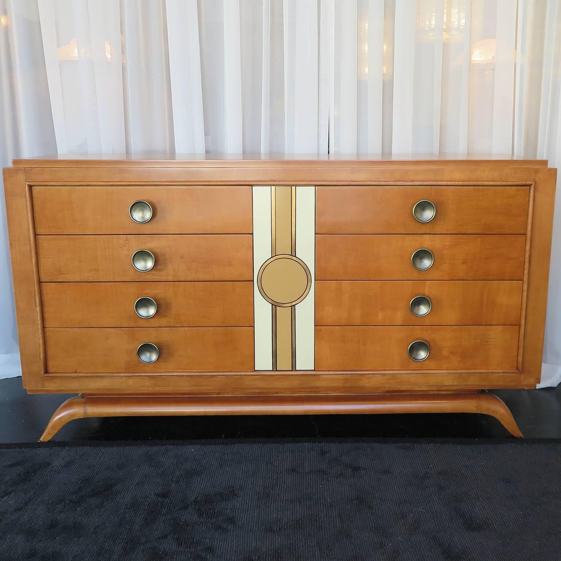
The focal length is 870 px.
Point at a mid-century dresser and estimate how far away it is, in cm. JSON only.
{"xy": [279, 281], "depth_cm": 273.9}
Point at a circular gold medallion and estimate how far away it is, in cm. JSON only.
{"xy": [283, 280], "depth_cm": 273.8}
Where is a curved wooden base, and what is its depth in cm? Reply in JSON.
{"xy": [272, 406], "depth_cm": 283.0}
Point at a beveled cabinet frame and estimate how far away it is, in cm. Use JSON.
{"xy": [279, 175], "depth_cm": 266.8}
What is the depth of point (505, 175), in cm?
267.8
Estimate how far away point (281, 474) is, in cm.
266.4
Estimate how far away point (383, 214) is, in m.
2.700
